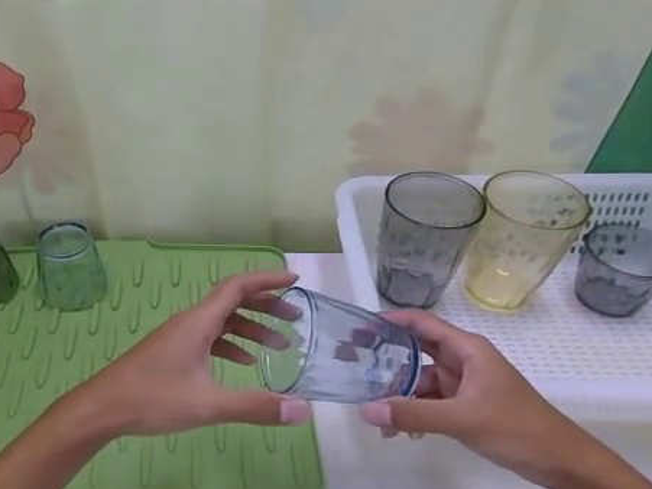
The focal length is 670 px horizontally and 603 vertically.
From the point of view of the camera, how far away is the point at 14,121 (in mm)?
677

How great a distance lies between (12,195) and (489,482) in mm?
566

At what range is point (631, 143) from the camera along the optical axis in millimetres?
792

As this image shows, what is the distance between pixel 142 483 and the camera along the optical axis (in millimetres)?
550

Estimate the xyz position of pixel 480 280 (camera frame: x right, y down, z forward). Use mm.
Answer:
(141, 34, 719)

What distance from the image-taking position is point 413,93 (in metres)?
0.727

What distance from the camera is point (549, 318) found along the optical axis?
739 mm

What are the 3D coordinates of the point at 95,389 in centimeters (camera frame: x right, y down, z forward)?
(-13.5, 9.6, 39.4)

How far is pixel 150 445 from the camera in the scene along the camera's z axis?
1.891ft

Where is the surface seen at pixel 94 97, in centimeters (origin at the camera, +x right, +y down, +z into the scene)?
(-23.0, -16.2, 64.2)

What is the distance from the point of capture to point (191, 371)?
404 mm

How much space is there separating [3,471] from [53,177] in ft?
1.468

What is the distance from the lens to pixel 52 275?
0.689 meters

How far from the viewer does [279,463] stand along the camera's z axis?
58.1 centimetres
